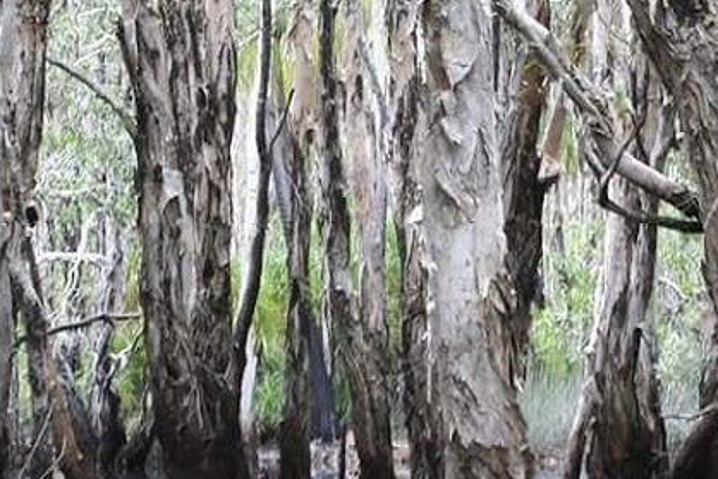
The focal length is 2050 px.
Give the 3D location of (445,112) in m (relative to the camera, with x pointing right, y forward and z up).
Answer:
(0.29, 6.76, 0.42)

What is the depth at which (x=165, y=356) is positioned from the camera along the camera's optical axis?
1333 centimetres

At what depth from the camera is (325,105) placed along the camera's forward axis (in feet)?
47.3

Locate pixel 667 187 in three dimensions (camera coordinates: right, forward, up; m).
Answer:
(1.48, 9.82, 0.25)

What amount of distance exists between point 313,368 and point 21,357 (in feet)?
15.2

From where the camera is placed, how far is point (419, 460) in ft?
45.6

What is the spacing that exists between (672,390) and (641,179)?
14730 millimetres

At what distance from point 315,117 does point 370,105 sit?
10.2 ft

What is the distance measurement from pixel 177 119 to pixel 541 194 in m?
2.43

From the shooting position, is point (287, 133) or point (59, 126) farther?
point (59, 126)

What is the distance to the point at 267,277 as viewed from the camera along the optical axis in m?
20.6

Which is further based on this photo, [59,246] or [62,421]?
[59,246]

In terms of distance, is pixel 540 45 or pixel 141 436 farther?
pixel 141 436

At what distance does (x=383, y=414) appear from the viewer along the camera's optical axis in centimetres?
1418

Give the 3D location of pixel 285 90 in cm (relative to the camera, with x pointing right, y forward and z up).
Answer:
(-62, 1742, 127)

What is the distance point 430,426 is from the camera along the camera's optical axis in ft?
44.0

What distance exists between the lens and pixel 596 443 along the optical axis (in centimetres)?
1401

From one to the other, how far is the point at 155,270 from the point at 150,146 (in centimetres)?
80

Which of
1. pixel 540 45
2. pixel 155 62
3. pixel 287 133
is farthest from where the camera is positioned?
pixel 287 133

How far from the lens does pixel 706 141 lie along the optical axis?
30.3ft

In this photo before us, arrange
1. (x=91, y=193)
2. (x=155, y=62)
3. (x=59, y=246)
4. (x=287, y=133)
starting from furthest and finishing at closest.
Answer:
(x=59, y=246) → (x=91, y=193) → (x=287, y=133) → (x=155, y=62)

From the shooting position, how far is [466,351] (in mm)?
6681

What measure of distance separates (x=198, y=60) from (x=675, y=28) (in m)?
4.82
